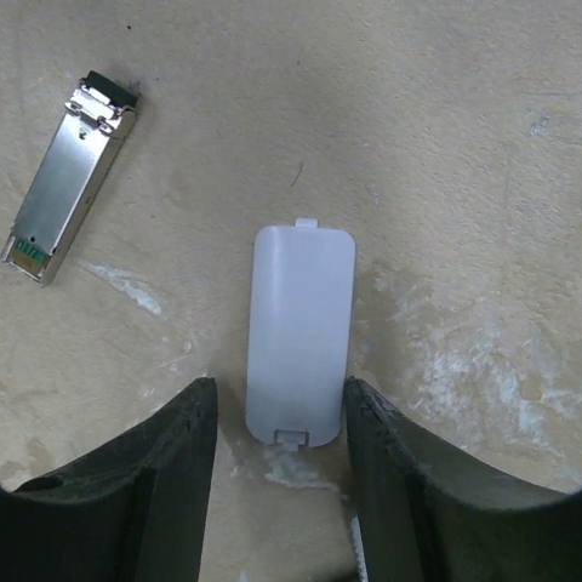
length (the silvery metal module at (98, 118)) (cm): 5.7
